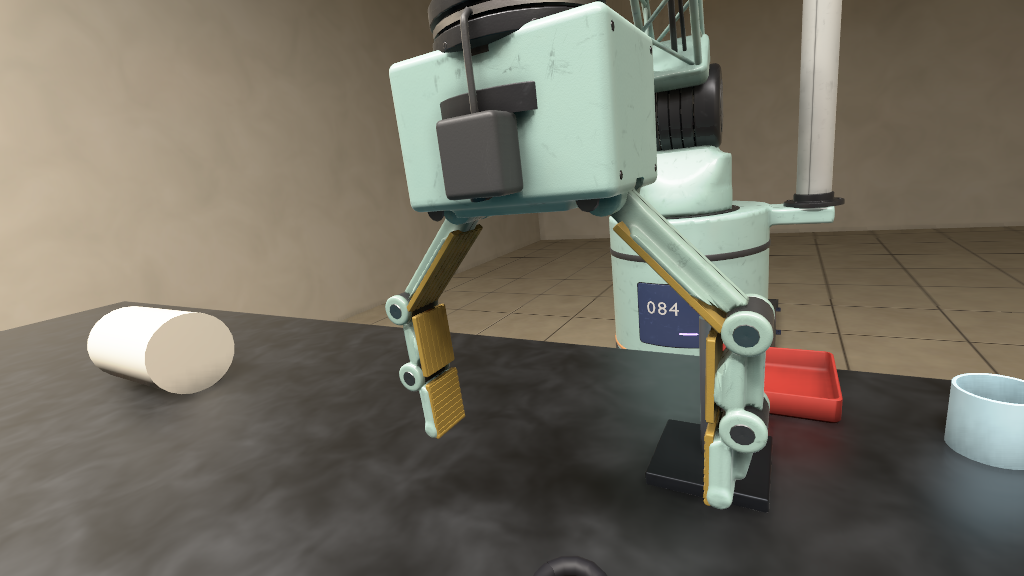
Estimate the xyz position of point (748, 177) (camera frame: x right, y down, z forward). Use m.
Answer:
(2.967, -1.386, 5.775)

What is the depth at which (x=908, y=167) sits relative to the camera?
4.997m

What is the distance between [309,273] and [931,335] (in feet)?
13.829

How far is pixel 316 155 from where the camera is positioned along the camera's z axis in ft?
12.726

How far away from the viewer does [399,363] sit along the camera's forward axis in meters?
0.707

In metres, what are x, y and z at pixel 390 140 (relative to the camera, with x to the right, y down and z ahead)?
(-1.213, -1.472, 4.595)

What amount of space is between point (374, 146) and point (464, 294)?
166.3 cm

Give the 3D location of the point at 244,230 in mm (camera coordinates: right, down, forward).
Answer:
(-1964, -422, 3380)

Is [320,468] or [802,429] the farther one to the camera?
[320,468]

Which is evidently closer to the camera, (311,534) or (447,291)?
(311,534)

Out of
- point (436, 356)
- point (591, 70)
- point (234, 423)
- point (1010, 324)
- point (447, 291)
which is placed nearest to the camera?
point (591, 70)

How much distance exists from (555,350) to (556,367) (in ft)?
0.199

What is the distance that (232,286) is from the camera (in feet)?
10.882

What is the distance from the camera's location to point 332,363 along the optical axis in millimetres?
740

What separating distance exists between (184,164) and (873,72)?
649.8 cm

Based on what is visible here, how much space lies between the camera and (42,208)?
2459 mm

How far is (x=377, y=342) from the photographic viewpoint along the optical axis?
81.5cm

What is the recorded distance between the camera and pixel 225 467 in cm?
48.1

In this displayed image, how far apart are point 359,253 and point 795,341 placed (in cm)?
352.7

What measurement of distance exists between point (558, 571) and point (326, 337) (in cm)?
70.9

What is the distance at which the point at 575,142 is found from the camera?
19.7 centimetres

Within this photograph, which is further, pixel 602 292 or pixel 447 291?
pixel 447 291

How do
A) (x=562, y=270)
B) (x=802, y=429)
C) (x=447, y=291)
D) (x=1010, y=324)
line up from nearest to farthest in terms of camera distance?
(x=802, y=429)
(x=1010, y=324)
(x=447, y=291)
(x=562, y=270)
